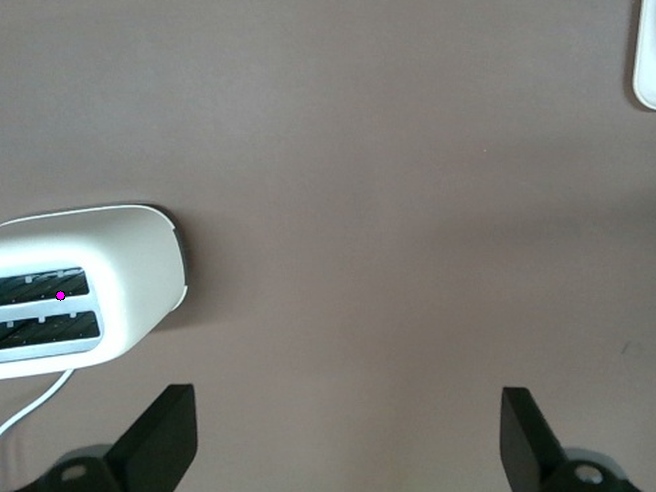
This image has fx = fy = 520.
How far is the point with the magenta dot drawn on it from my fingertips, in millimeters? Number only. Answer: 438
